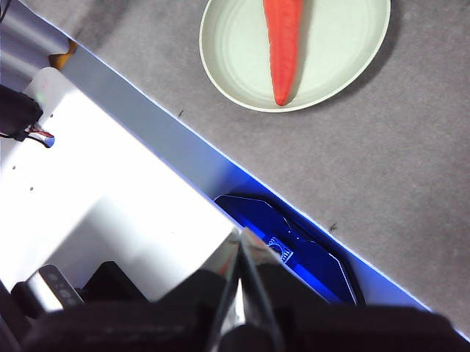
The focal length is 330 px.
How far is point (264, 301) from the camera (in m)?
0.083
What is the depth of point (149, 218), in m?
0.387
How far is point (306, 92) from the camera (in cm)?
34.8
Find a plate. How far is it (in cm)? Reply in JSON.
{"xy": [338, 66], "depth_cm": 34.0}
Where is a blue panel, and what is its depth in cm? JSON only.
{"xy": [294, 246], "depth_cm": 94.4}
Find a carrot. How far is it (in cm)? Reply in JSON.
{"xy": [283, 51], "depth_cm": 34.0}
